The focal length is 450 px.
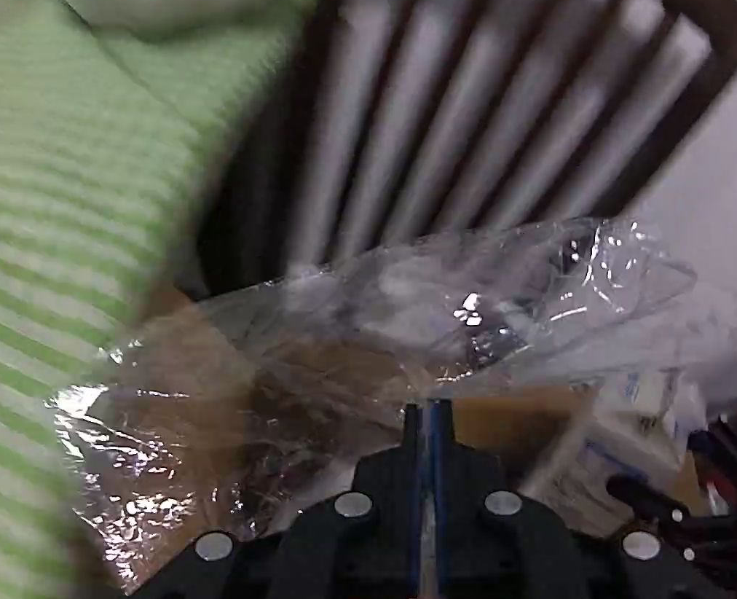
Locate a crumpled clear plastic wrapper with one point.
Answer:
[357, 339]

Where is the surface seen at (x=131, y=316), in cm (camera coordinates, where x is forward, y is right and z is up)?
(16.7, -9.9, -0.7)

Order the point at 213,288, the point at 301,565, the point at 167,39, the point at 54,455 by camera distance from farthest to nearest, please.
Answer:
the point at 213,288, the point at 167,39, the point at 54,455, the point at 301,565

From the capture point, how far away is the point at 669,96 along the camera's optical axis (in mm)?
340

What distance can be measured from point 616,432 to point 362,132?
34.3cm

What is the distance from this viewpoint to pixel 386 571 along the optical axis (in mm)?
65

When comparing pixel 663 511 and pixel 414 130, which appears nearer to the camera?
pixel 663 511

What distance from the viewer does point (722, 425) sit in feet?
0.817

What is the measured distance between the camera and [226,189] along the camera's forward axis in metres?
0.509

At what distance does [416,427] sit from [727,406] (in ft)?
4.164

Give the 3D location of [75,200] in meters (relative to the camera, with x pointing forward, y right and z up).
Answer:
(0.167, -0.133, 0.044)

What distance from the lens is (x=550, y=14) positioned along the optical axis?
0.306m

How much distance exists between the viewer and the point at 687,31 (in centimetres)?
27.9

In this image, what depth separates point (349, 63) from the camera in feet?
1.208

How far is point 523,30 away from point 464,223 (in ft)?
0.729

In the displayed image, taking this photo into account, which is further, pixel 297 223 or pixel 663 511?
pixel 297 223

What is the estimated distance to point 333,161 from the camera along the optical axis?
438 mm

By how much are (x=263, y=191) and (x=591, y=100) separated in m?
0.348
